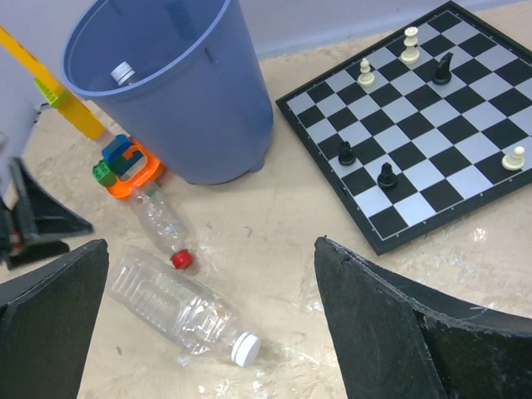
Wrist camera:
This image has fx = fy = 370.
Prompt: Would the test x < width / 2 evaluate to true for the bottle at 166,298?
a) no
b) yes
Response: b

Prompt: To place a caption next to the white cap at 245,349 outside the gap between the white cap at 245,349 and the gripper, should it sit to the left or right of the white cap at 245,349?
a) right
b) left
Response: a

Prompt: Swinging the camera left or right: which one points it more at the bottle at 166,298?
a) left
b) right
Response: a

